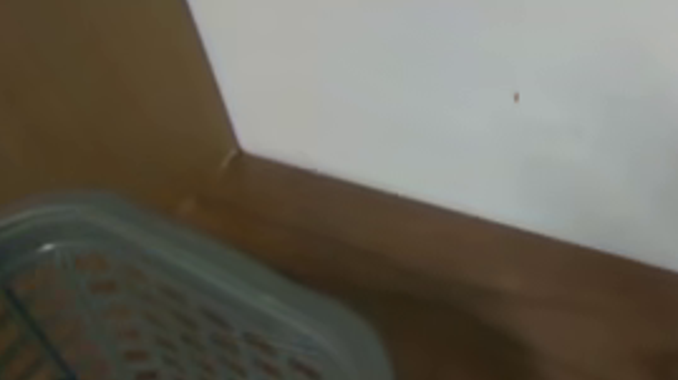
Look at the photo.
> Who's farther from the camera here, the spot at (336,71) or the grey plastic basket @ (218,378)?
Looks like the spot at (336,71).
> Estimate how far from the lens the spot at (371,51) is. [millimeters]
Estimated at 745 mm.
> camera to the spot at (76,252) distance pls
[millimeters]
It's about 542 mm away.
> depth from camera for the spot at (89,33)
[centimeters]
Depth: 75.2 cm.
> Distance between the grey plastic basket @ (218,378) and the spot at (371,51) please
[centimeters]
Somewhere around 32.5 cm.
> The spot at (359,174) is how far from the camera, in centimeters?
The spot at (359,174) sits about 89.2 cm away.
